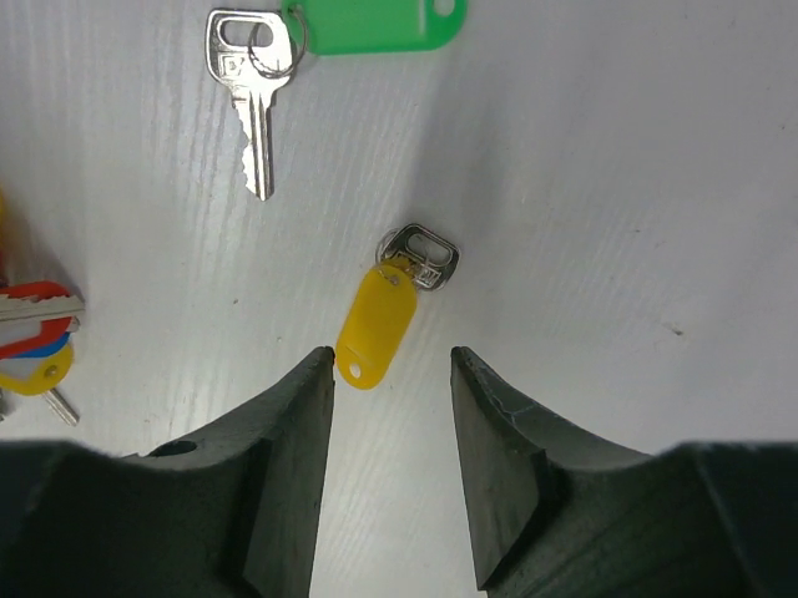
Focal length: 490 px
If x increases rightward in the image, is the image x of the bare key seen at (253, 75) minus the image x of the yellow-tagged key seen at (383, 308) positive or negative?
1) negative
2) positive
1) negative
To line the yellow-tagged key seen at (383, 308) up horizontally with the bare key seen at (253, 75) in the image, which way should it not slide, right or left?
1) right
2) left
1) right
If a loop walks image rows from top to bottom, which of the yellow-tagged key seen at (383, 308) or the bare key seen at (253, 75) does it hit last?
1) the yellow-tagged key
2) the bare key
1) the yellow-tagged key
